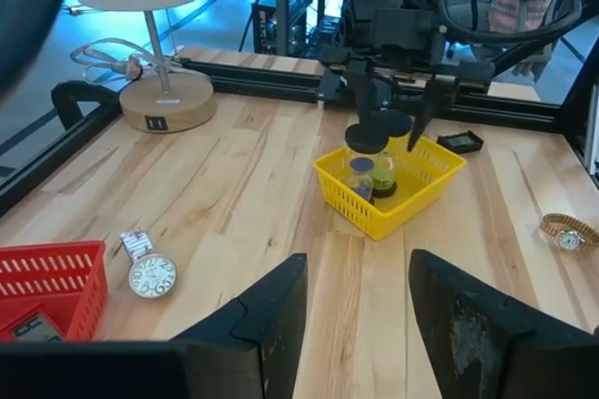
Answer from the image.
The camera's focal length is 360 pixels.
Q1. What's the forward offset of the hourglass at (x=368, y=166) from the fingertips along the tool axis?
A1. 28.2 cm

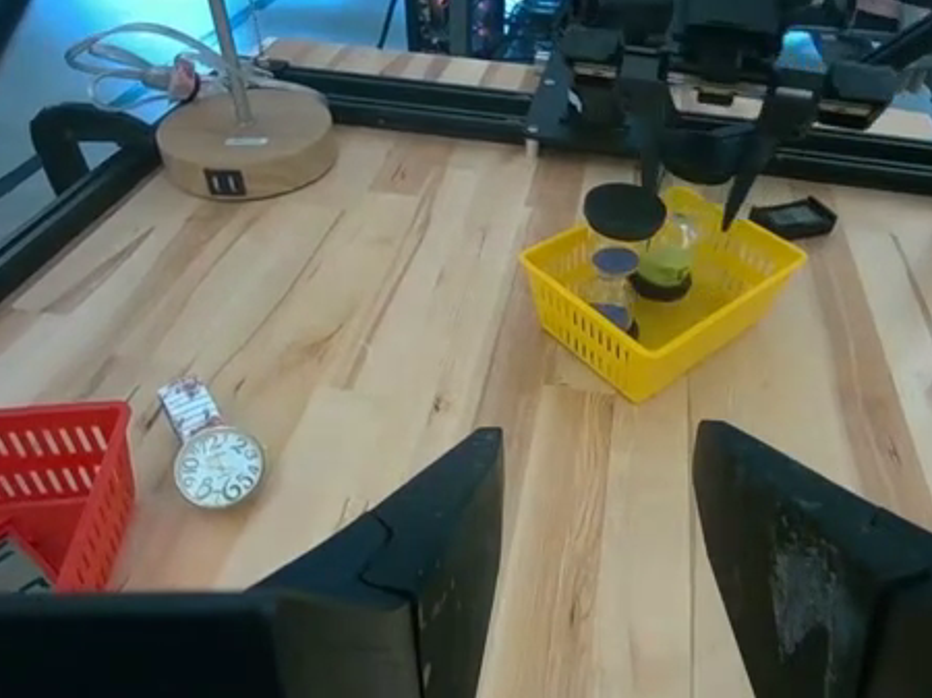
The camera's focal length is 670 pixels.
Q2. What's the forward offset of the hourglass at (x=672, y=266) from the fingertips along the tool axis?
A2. 33.2 cm

